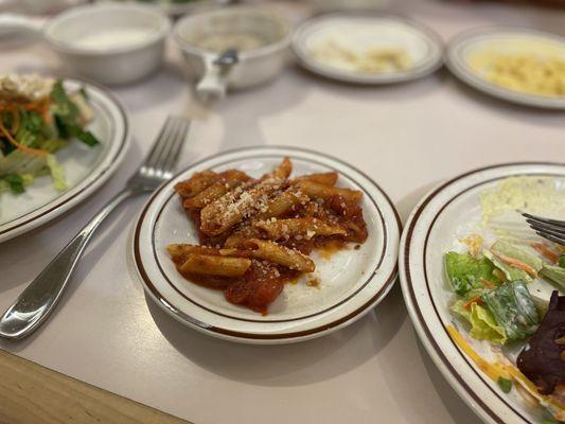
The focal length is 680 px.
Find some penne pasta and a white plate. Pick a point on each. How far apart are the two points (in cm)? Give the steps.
Penne pasta: at (264, 230), depth ≈ 43.8 cm
White plate: at (295, 300), depth ≈ 41.9 cm
Difference in the image plane ≈ 4.7 cm
Depth difference = 43.8 − 41.9 = 1.9 cm
Straight-line distance = √(difference in the image plane² + depth difference²) = √(4.7² + 1.9²) = 5.1 cm
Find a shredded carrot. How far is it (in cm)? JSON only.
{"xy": [477, 357], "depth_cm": 37.5}
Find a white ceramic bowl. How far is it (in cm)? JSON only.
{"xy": [109, 40], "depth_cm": 67.8}
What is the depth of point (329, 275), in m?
0.434
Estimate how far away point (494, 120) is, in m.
0.610
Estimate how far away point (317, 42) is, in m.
0.714
